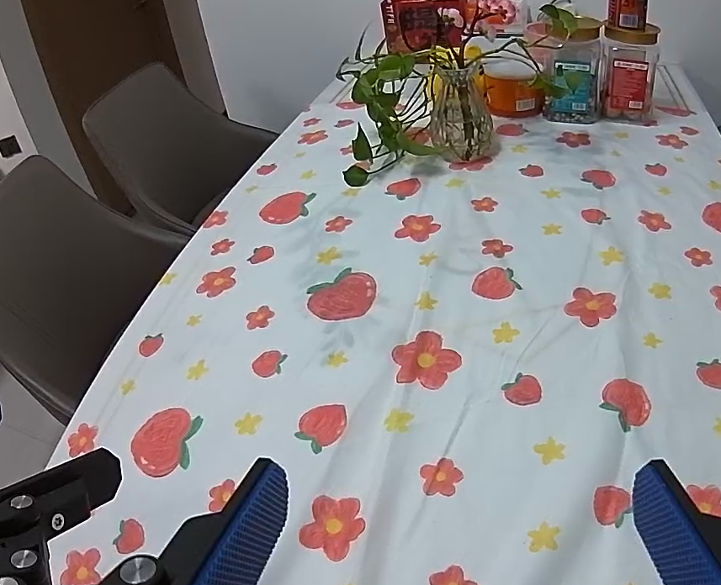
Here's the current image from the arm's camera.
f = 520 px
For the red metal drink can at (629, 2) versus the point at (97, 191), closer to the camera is the red metal drink can at (629, 2).
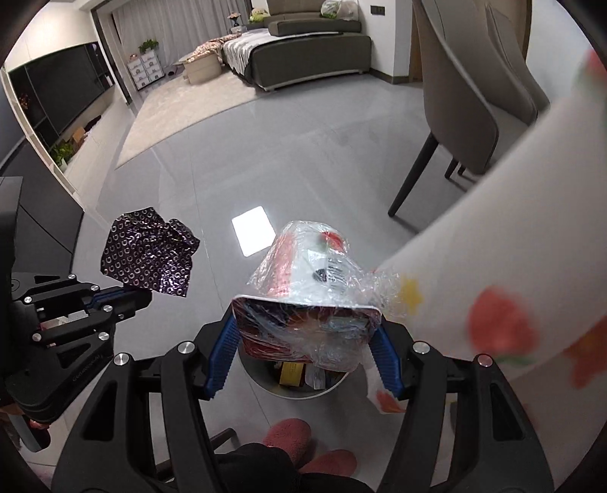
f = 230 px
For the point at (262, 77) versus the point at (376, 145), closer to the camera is the point at (376, 145).
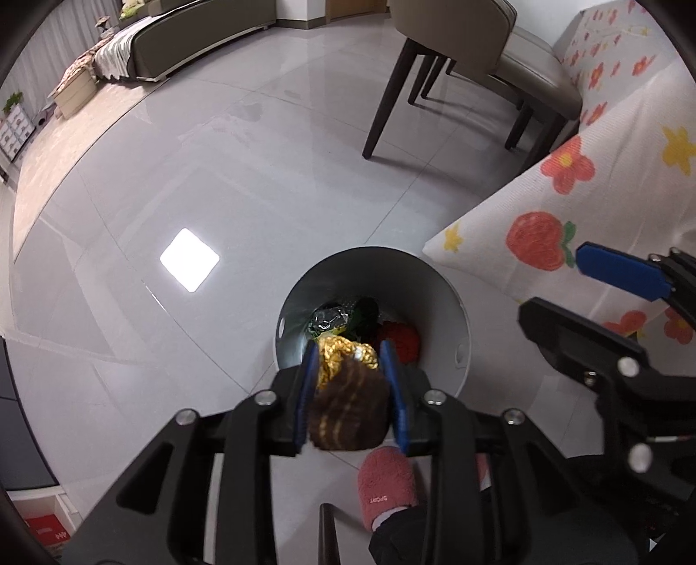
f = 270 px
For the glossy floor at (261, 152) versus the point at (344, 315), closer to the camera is the point at (344, 315).
